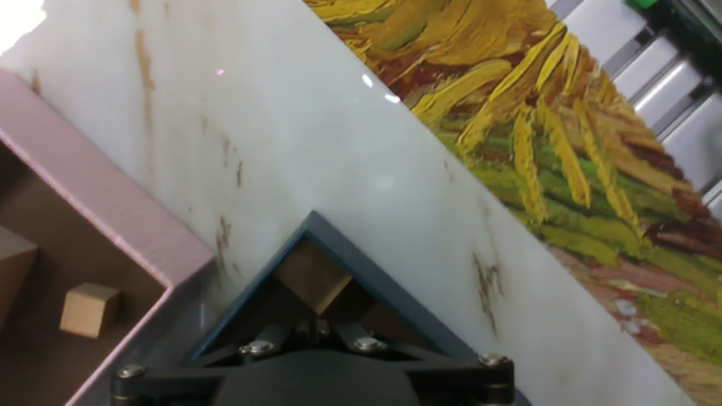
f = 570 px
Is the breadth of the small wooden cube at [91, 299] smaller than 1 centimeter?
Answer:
no
